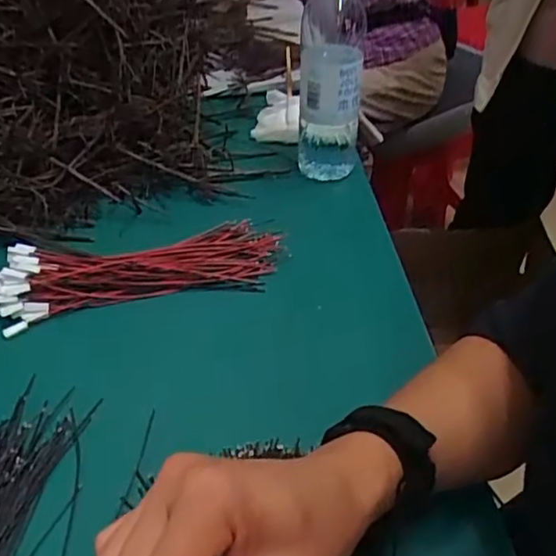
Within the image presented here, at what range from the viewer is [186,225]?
25.60 inches

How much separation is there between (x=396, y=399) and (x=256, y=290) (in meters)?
0.216

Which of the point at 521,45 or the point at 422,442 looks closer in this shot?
the point at 422,442

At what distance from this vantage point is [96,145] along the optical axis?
685 millimetres

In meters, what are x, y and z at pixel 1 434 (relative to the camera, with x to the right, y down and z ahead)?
(-0.192, 0.109, 0.433)

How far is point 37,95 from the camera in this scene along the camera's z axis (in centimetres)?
67.5

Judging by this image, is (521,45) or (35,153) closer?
(35,153)

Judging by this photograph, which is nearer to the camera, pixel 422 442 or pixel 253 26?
pixel 422 442

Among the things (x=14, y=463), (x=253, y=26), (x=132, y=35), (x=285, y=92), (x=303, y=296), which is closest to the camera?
(x=14, y=463)

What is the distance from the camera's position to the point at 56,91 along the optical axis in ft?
2.240

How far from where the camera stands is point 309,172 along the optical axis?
0.732 m

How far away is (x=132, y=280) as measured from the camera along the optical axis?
56.1cm

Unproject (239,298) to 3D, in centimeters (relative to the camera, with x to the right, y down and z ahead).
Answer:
(-3.4, 1.8, 56.4)

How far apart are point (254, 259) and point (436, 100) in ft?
3.471

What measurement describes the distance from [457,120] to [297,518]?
1.451 meters

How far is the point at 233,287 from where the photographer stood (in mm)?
572

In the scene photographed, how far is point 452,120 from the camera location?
1.538 metres

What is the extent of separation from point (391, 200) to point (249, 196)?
100.4cm

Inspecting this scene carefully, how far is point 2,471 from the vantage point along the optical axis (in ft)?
1.346

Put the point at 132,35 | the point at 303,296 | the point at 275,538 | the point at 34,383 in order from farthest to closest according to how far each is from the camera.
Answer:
1. the point at 132,35
2. the point at 303,296
3. the point at 34,383
4. the point at 275,538

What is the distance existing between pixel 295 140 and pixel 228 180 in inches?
5.59

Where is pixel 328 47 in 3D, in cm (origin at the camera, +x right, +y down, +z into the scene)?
(5.4, -24.4, 66.9)

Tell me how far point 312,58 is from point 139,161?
21.6cm
